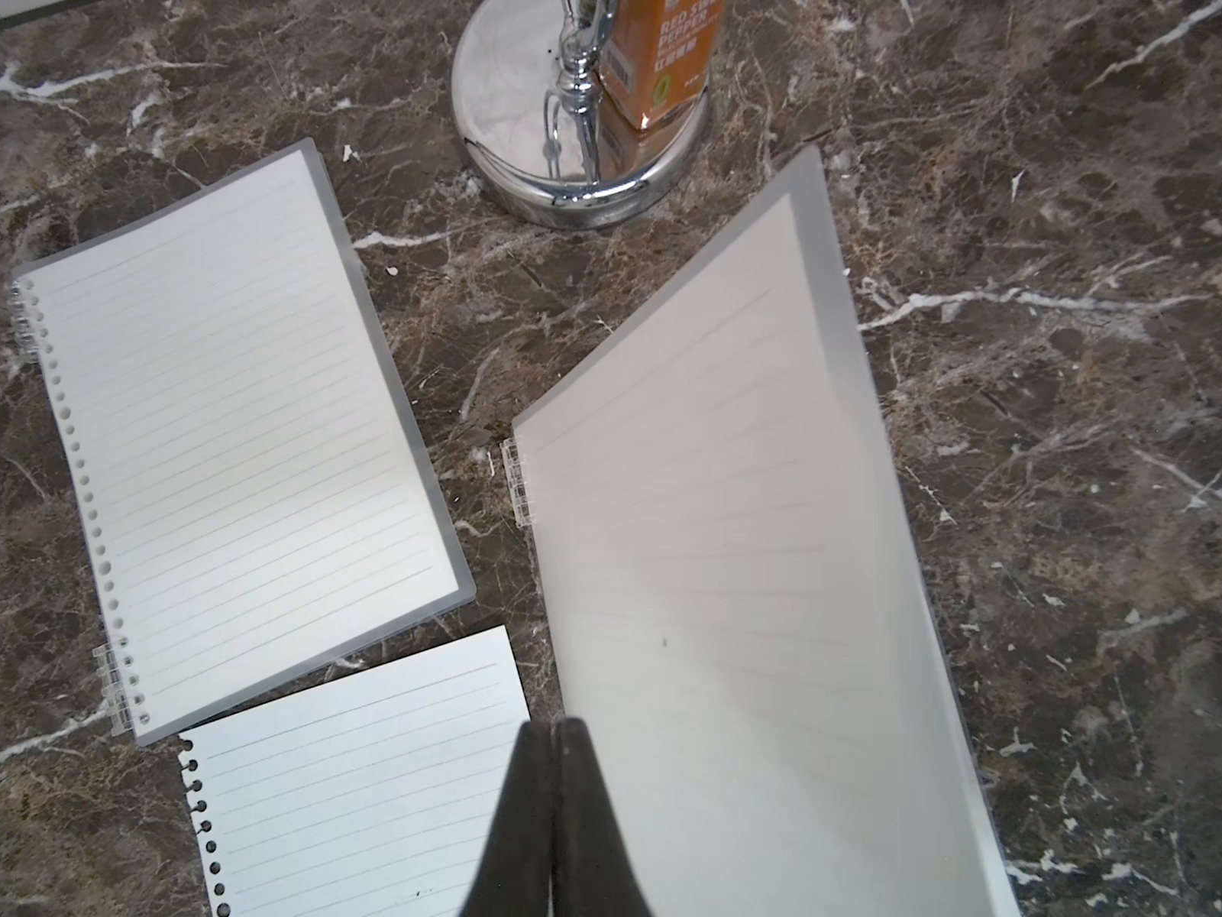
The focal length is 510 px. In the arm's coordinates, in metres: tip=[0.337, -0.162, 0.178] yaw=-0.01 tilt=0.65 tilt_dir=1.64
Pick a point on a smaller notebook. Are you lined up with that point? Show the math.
Smaller notebook: pixel (344, 785)
Spot straight below the gripper: (568, 632)
Error right in the picture ≈ -0.112 m
Error up in the picture ≈ -0.072 m
Picture right, in the arm's axes = (cos(yaw), sin(yaw)) = (cos(-0.01), sin(-0.01)) = (1.000, -0.010)
Picture up, in the arm's axes = (-sin(yaw), cos(yaw)) = (0.010, 1.000)
Move = error right · picture right + error up · picture up = -0.112 · (1.000, -0.010) + (-0.072) · (0.010, 1.000) = (-0.113, -0.071) m
Goal = tip + move = (0.337, -0.162) + (-0.113, -0.071) = (0.224, -0.233) m
Length of the move = √((-0.113)² + (-0.071)²) = 0.133 m
Lined up (within 0.02 m)? 0.133 ≥ 0.02, so no
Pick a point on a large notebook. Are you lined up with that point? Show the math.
Large notebook: pixel (273, 545)
Spot straight below the gripper: (568, 632)
Error right in the picture ≈ -0.155 m
Error up in the picture ≈ 0.038 m
Picture right, in the arm's axes = (cos(yaw), sin(yaw)) = (cos(-0.01), sin(-0.01)) = (1.000, -0.010)
Picture up, in the arm's axes = (-sin(yaw), cos(yaw)) = (0.010, 1.000)
Move = error right · picture right + error up · picture up = -0.155 · (1.000, -0.010) + 0.038 · (0.010, 1.000) = (-0.155, 0.040) m
Goal = tip + move = (0.337, -0.162) + (-0.155, 0.040) = (0.182, -0.122) m
Length of the move = √((-0.155)² + 0.040²) = 0.160 m
Lined up (within 0.02 m)? 0.160 ≥ 0.02, so no
